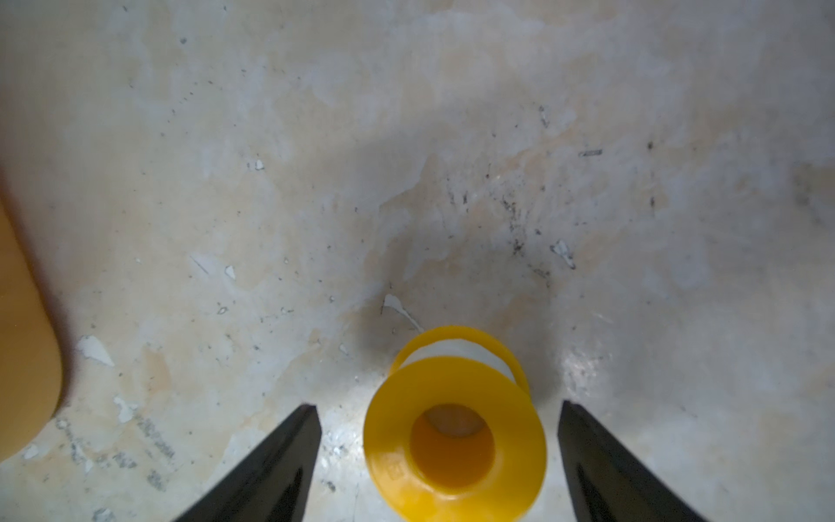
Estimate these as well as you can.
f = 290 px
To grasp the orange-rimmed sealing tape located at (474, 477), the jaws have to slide right.
